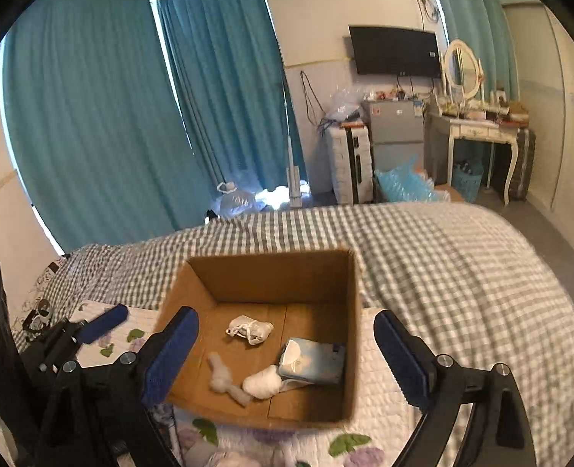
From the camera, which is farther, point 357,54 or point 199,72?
point 199,72

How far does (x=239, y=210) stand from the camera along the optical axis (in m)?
1.492

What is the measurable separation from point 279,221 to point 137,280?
361mm

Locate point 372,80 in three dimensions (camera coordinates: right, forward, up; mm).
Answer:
(661, 1449, 1196)

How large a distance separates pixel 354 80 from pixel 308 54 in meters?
0.411

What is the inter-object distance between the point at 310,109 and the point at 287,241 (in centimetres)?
161.3

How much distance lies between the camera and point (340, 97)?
1.505 m

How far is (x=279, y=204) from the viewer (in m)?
2.020

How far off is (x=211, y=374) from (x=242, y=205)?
128.7 centimetres

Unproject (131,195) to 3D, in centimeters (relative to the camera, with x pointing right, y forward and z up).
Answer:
(-93.5, 117.9, 24.1)

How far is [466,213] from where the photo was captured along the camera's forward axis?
414 mm

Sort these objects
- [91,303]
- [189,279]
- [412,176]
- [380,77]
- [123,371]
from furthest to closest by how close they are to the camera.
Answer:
[380,77] → [412,176] → [91,303] → [189,279] → [123,371]

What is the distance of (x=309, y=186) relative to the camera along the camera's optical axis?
207.2 centimetres

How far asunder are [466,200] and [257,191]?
70.37 inches

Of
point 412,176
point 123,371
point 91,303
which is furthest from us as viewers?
point 412,176

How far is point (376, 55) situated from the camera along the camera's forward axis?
1286 millimetres

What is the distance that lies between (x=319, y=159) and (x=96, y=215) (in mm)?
1697

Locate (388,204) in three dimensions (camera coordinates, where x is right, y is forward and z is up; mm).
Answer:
(230, 495, 68)

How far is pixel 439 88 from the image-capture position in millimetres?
1341

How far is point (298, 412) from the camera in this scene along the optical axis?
0.220 m

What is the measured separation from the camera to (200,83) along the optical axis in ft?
5.310

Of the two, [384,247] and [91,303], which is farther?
[91,303]

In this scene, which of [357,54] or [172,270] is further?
[357,54]
